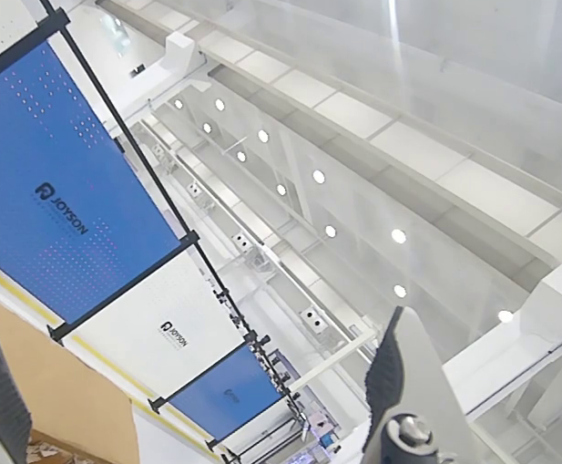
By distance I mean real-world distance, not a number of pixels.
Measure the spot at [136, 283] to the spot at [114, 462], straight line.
243 cm

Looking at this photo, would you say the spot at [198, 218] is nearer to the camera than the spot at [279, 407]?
no

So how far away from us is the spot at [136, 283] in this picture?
Roughly 281 cm.

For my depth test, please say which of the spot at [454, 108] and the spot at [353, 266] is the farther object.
I think the spot at [353, 266].

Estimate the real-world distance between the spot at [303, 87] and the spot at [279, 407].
Around 836 cm.

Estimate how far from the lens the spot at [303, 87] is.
It's roughly 1126 cm from the lens.

